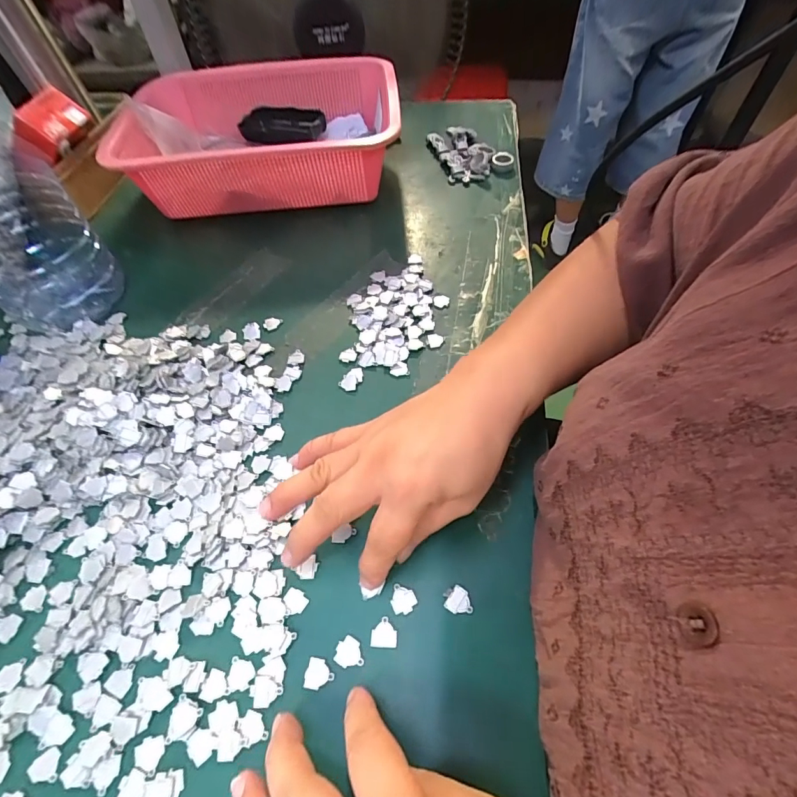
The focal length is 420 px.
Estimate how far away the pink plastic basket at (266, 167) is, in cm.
48.8
